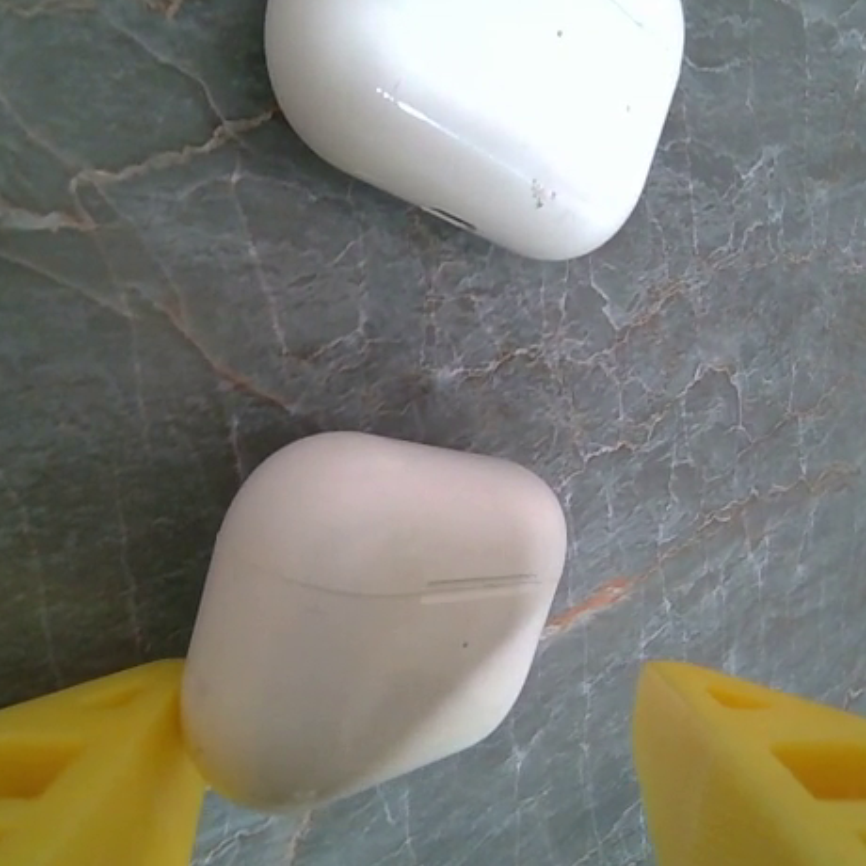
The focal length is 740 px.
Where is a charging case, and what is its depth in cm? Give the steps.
Pixel: (386, 571)
Opposite edges: (325, 801), (418, 444)
Apparent span = √((418 - 325)² + (801 - 444)²) = 369 px
Real span ≈ 4.3 cm
Distance from the camera = focal length · real span / apparent span = 740 · 4.3 / 369 = 8.6 cm
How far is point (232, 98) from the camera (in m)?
0.086
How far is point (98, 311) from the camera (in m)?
0.082
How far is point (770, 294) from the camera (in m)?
0.169
